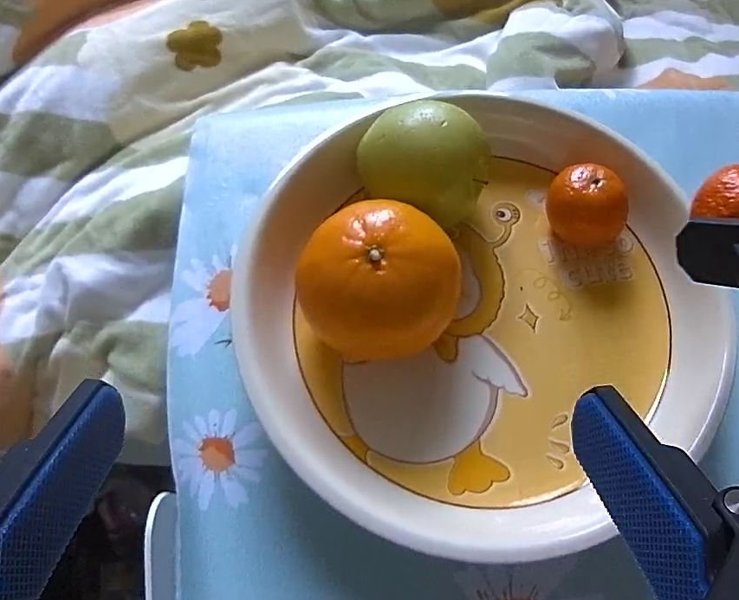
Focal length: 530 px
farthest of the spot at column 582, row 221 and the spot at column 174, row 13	the spot at column 174, row 13
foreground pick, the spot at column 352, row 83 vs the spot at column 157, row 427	the spot at column 157, row 427
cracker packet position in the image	cracker packet not found
